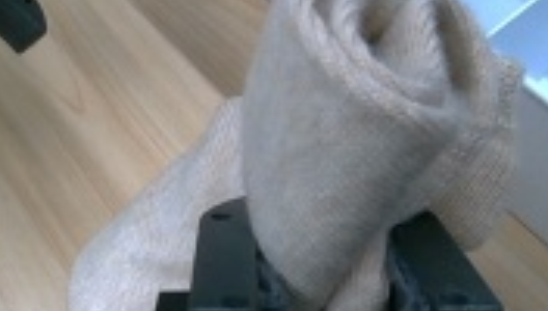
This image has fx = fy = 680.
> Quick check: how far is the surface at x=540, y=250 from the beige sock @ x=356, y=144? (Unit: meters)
0.178
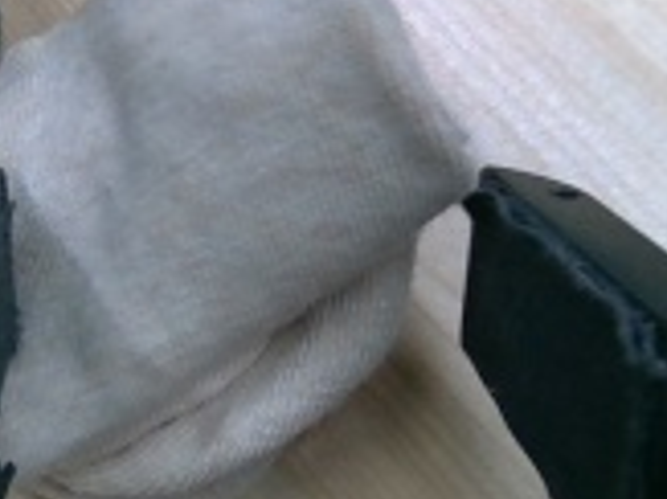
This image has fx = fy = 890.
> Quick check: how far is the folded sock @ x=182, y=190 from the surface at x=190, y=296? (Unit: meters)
0.011
